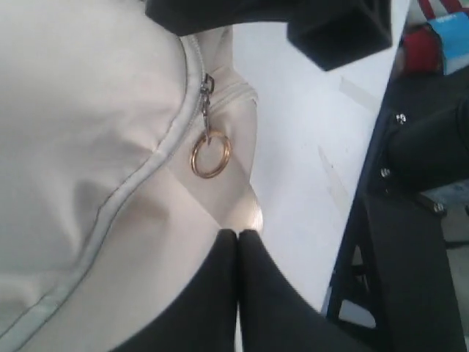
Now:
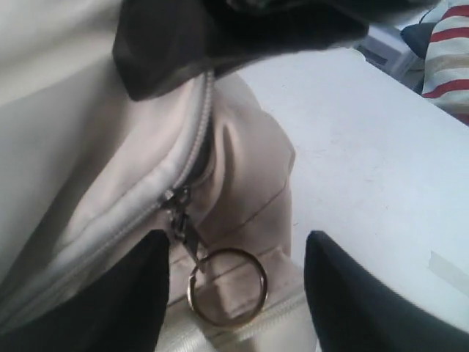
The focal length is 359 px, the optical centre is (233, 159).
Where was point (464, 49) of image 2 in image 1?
out of view
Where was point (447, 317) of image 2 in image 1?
[351, 123]
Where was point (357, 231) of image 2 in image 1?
[287, 66]
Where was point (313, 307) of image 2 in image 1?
on the gripper
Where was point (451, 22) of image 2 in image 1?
out of view
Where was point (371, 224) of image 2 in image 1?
[298, 60]
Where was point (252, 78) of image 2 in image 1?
out of view
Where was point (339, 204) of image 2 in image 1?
[272, 45]
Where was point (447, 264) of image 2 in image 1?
[354, 87]
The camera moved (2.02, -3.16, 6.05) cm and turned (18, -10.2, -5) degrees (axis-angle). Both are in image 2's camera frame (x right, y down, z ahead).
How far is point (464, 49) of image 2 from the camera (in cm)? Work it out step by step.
Match in image 1: out of view, so can't triangulate
Depth ≈ 72.1 cm
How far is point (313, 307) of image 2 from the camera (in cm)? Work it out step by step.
Match in image 1: it moves with the camera, so can't triangulate
Depth ≈ 10.8 cm
